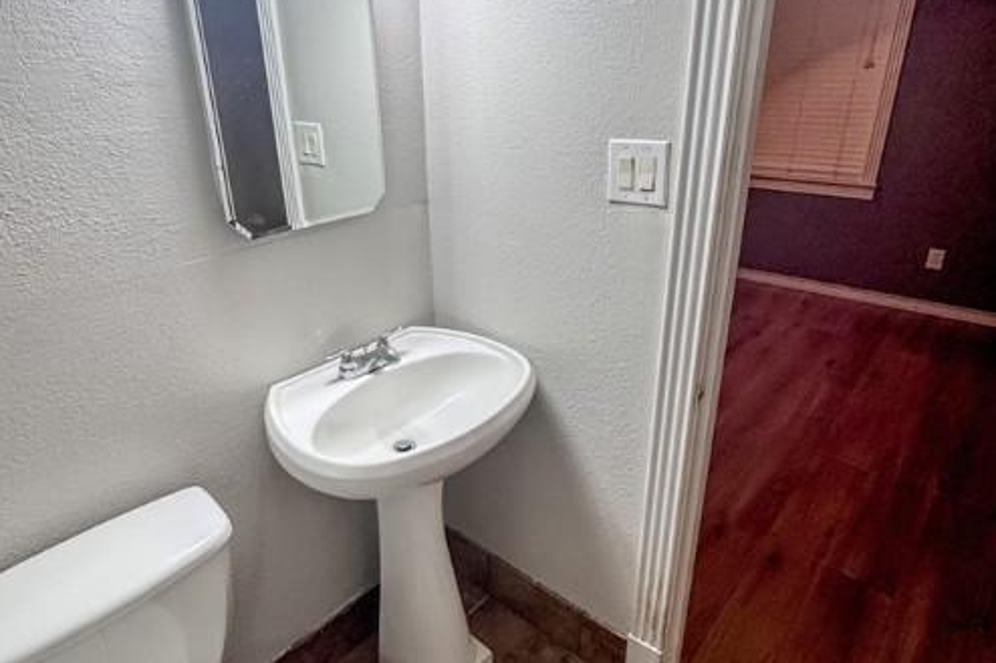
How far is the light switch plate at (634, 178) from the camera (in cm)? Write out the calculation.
Edge pixels: (637, 139), (637, 206)
Physical span ≈ 12.2 cm
Span in pixels = 206 - 139 = 67 px
Focal length ≈ 620 px
Depth = focal length * physical span / span in pixels = 620 * 12.2 / 67 = 112.9 cm
